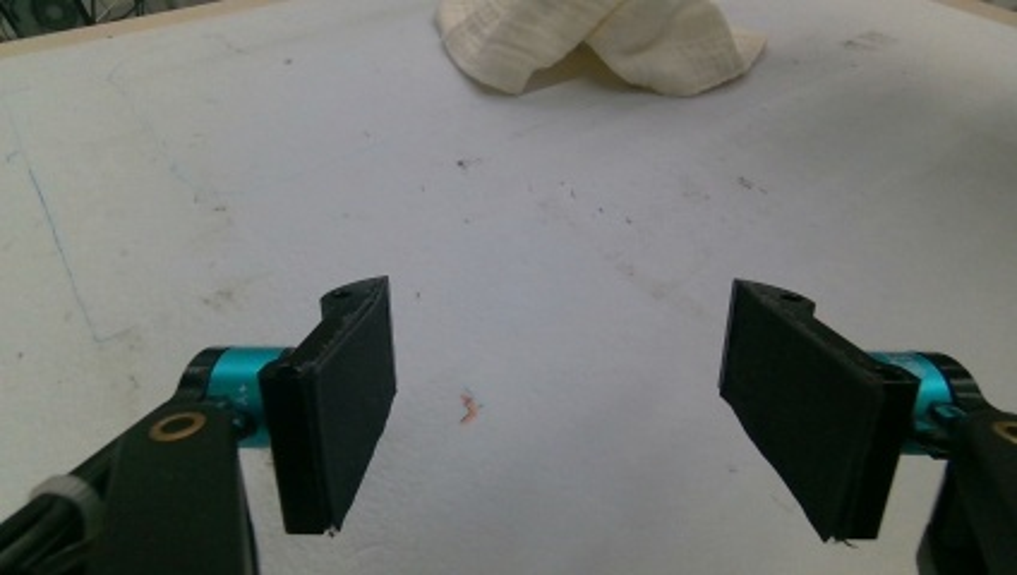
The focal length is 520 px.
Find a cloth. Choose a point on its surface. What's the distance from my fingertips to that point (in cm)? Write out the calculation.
Where the fingertips would meet: at (553, 322), depth: about 11.4 cm
Cloth: at (600, 41), depth: about 31.3 cm
Forward = object depth - fingertip depth = 31.3 - 11.4 = 19.9 cm
Right of the fingertips: about 4.6 cm
Down from the fingertips: about -15.6 cm
Distance = sqrt(forward^2 + right^2 + down^2) = sqrt(19.9^2 + 4.6^2 + (-15.6)^2) = 25.7 cm
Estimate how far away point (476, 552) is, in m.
0.149
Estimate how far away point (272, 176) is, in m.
0.256
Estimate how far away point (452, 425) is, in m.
0.174
